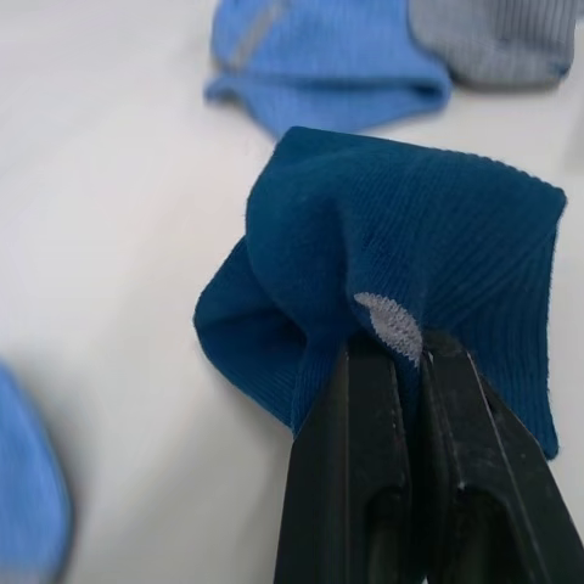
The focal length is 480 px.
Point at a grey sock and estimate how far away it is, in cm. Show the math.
Pixel: (492, 41)
Edges: (420, 43), (572, 43)
Apparent size = 572 - 420 = 152 px
Actual size: about 6.9 cm
Depth = focal length * actual size / apparent size = 480 * 6.9 / 152 = 21.8 cm
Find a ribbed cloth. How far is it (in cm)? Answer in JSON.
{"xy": [392, 240], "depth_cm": 8.2}
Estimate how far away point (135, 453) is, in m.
0.126
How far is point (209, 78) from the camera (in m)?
0.232
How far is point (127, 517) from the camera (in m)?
0.117
